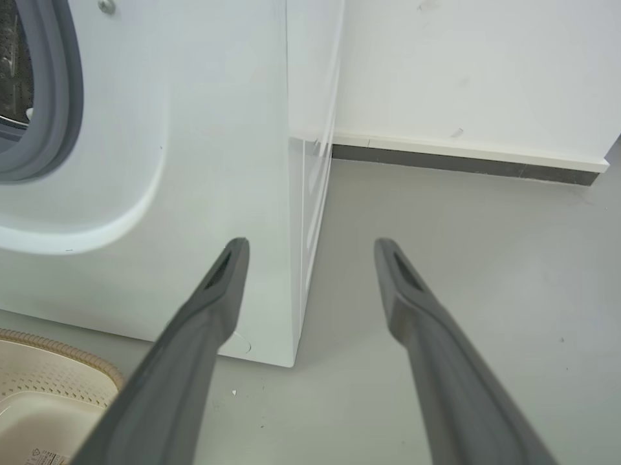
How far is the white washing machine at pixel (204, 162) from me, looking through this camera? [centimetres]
The camera sees the white washing machine at pixel (204, 162) at a depth of 20.8 cm.
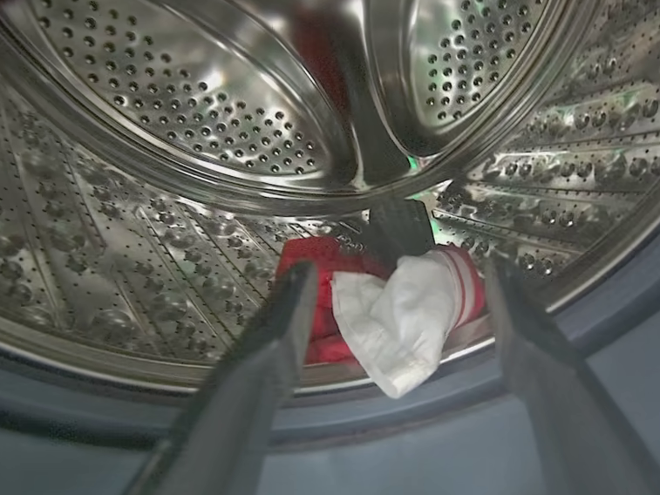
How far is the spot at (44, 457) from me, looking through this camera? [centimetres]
The camera sees the spot at (44, 457) at a depth of 17.6 cm.
